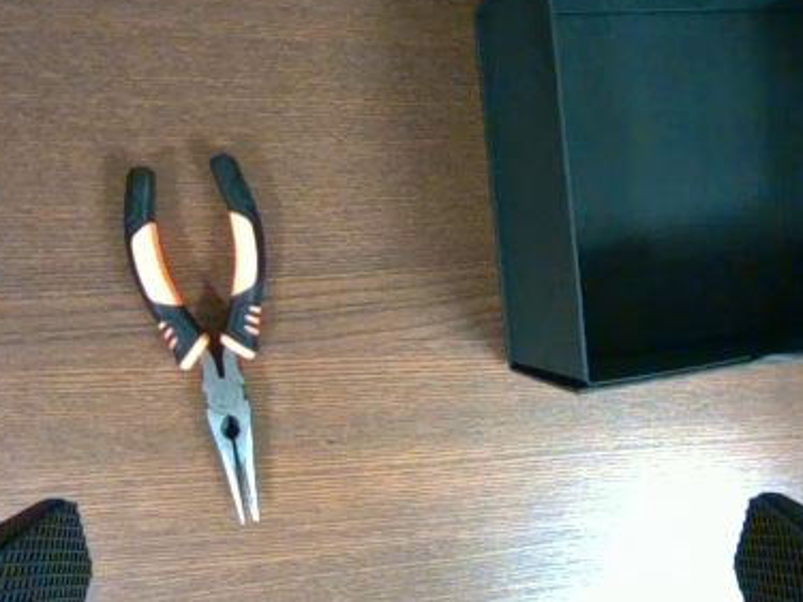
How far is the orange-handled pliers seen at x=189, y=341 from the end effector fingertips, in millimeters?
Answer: The gap is 229 millimeters.
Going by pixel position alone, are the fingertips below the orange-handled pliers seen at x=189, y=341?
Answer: Yes.
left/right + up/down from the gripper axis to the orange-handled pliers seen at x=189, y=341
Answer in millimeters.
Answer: You'd move 99 millimeters left and 81 millimeters down.
